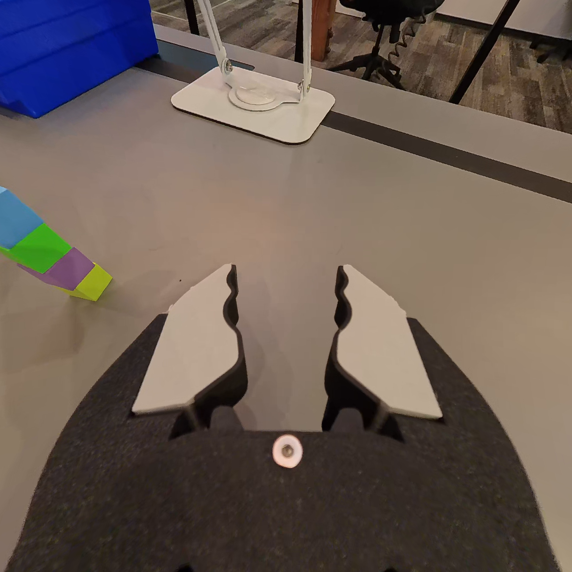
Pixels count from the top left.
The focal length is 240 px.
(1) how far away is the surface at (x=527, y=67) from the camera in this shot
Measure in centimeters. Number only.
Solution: 241.3
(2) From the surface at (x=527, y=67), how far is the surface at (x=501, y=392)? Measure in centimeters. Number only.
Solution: 390.4
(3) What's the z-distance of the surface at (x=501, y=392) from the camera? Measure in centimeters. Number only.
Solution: 19.0
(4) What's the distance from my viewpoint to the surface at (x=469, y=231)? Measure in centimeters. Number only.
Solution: 27.4
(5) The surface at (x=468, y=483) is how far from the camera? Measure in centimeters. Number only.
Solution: 4.9
